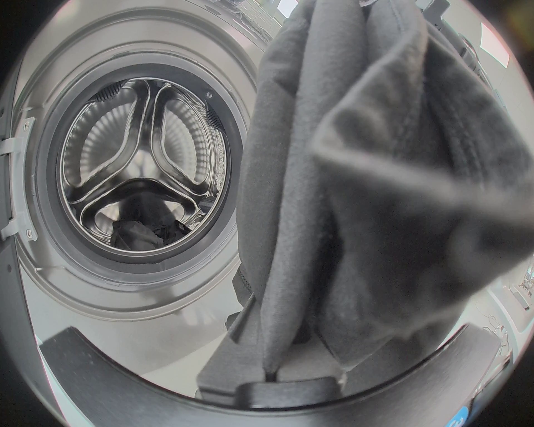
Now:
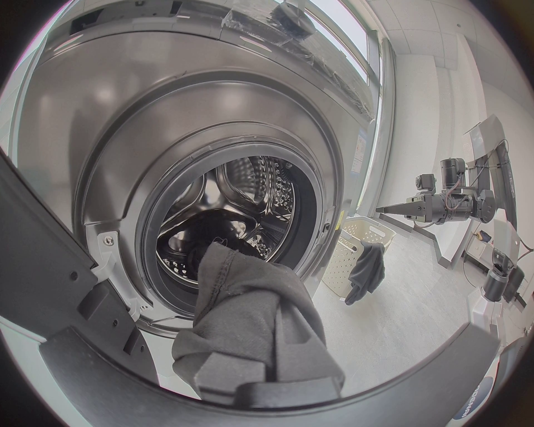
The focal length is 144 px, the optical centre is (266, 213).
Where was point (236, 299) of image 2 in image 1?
moved
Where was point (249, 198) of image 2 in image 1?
[188, 176]
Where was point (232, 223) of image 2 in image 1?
[170, 204]
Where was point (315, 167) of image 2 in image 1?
[239, 100]
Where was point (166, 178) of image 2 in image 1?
moved
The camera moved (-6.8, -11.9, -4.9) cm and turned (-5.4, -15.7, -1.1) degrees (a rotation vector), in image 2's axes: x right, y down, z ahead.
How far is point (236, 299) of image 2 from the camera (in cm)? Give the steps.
Same point in image 1: it moved, so can't triangulate
Depth: about 6.3 cm
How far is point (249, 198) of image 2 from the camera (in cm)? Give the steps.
Same point in image 1: (188, 176)
Lens distortion: too large to triangulate
Depth: about 53.8 cm
